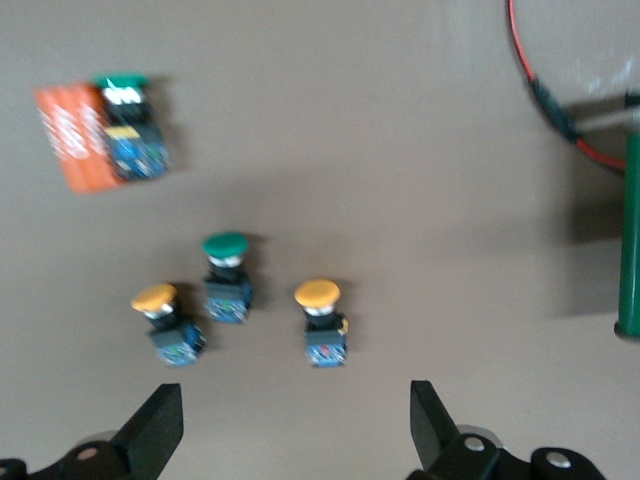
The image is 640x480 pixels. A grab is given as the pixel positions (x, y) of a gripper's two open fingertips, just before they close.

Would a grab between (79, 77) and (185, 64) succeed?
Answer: No

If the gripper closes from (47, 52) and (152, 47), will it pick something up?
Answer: No

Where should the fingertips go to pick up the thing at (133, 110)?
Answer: [[103, 74], [133, 186]]

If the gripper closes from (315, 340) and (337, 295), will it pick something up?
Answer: No

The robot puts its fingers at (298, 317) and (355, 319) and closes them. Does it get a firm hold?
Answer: Yes

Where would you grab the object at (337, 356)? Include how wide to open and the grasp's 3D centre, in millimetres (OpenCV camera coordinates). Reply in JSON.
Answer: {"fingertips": [[296, 322], [356, 316]], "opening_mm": 58, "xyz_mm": [3, 72, 369]}

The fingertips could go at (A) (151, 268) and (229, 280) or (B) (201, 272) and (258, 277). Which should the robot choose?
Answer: B

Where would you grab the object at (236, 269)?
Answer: [[199, 272], [260, 277]]

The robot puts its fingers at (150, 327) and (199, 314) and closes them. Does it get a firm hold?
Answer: Yes

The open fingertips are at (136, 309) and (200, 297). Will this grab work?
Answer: Yes

